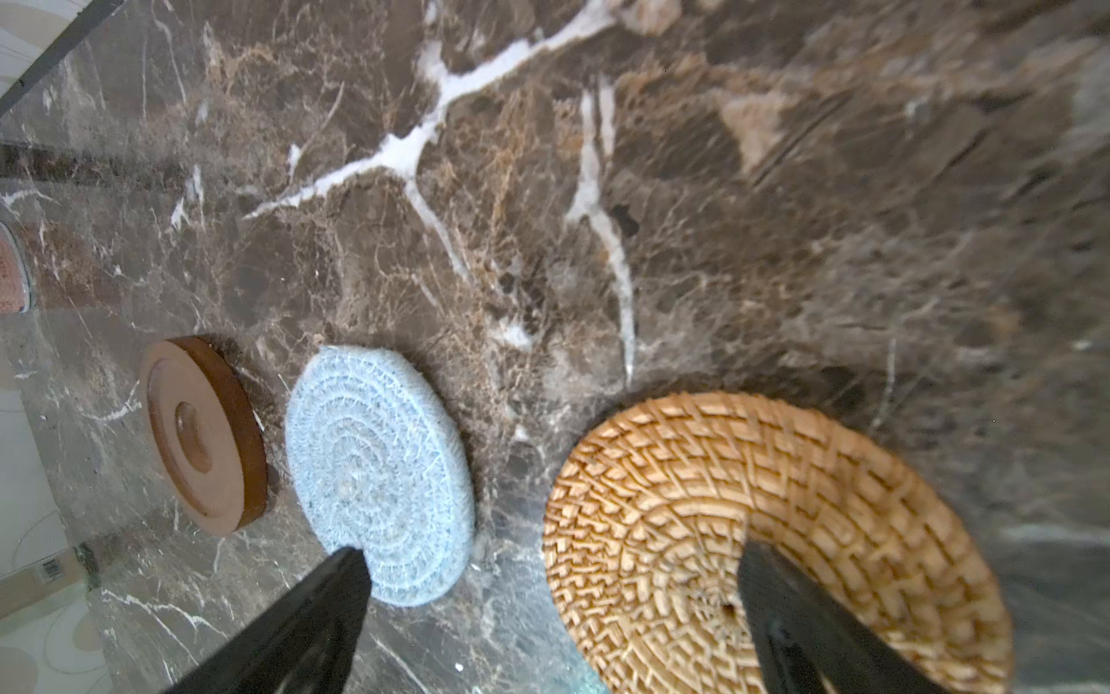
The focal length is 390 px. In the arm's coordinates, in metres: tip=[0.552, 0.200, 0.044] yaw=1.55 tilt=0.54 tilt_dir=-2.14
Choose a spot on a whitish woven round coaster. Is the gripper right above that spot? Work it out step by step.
Whitish woven round coaster: pixel (691, 468)
Spot straight below the gripper: (591, 514)
Offset right in the image ≈ 0.027 m
Offset up in the image ≈ 0.021 m
Image right, in the arm's axes = (cos(yaw), sin(yaw)) = (cos(1.55), sin(1.55)) = (0.021, 1.000)
Image up, in the arm's axes = (-sin(yaw), cos(yaw)) = (-1.000, 0.021)
Move = offset right · image right + offset up · image up = 0.027 · (0.021, 1.000) + 0.021 · (-1.000, 0.021) = (-0.020, 0.027) m
New position = tip + move = (0.552, 0.200) + (-0.020, 0.027) = (0.532, 0.227) m
Length of the move = √((-0.020)² + 0.027²) = 0.034 m
Lined up (within 0.02 m)? 0.034 ≥ 0.02, so no
